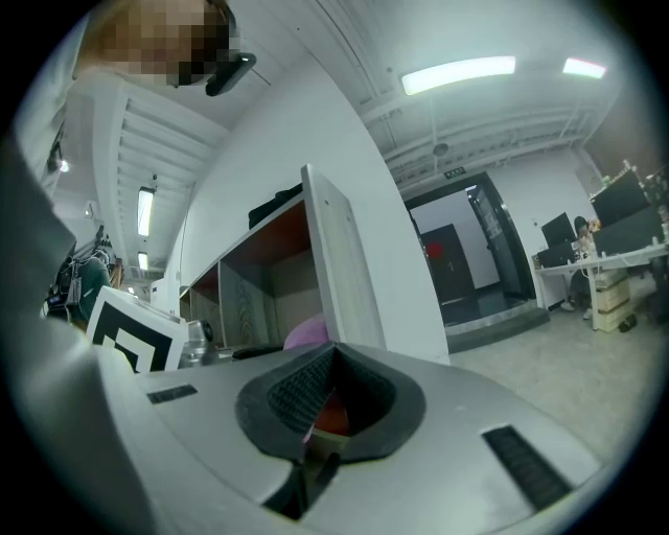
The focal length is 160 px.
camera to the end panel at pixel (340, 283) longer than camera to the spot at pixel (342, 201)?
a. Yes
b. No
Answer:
b
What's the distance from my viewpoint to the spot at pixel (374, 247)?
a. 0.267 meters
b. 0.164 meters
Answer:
a
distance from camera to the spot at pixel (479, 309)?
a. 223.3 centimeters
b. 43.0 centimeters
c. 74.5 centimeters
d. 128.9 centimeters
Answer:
a
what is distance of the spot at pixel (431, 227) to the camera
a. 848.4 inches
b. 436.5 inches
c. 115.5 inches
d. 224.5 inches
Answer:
c
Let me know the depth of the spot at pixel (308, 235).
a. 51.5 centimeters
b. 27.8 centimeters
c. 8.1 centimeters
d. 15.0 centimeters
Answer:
b
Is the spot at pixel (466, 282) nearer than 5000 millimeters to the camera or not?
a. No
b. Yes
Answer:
b
